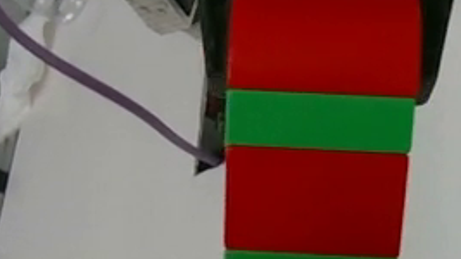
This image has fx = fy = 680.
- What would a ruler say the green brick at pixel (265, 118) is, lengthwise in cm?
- 3.1cm.
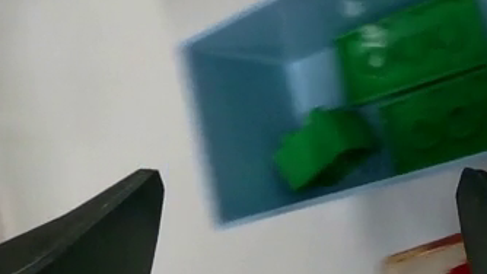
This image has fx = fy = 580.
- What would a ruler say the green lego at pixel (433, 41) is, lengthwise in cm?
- 6.3cm.
